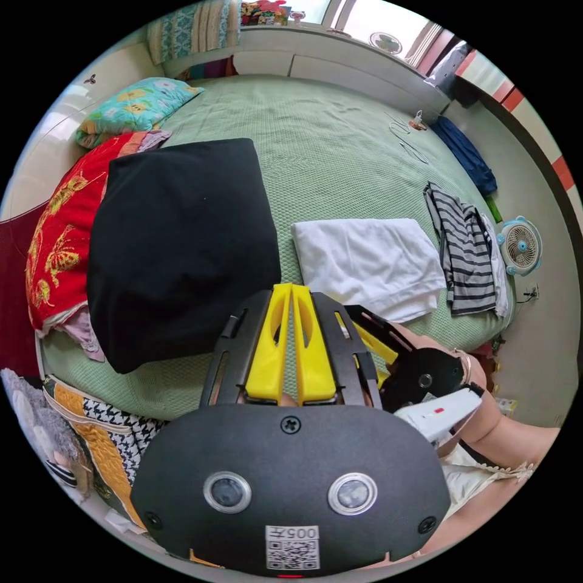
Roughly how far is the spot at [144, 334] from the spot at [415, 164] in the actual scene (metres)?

1.006 m or so.

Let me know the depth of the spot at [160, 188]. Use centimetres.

Somewhere near 20.1 cm.

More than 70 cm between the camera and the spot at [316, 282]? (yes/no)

no

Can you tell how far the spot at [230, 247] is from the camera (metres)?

About 0.222 m.

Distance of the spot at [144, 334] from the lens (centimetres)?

Approximately 17.5 cm.

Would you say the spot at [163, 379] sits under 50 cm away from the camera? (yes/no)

yes

